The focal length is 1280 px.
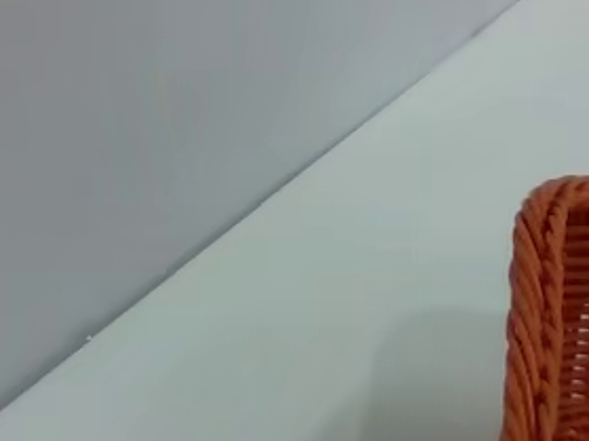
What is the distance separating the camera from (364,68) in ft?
1.96

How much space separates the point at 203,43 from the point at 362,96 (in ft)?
0.52

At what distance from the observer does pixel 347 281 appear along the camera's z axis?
53.4 centimetres

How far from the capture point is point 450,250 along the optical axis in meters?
0.56

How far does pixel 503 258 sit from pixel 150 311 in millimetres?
156

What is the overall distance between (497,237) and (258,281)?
112mm

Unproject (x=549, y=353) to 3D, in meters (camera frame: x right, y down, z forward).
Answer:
(0.074, 0.039, 0.380)

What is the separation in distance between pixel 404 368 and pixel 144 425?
10.5 cm

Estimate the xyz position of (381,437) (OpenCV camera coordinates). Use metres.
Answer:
(0.032, 0.079, 0.467)

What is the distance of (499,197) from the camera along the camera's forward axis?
1.947 feet

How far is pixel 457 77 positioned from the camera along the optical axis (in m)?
0.67

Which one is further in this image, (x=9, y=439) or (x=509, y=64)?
(x=509, y=64)

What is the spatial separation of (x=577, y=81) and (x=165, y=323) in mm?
289

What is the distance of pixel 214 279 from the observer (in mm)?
525

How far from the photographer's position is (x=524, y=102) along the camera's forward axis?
0.66 metres

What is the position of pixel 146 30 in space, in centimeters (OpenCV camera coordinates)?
(-4.9, -6.3, 43.1)

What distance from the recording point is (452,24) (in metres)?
0.67

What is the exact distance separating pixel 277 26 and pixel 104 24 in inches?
4.50

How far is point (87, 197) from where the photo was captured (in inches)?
17.42
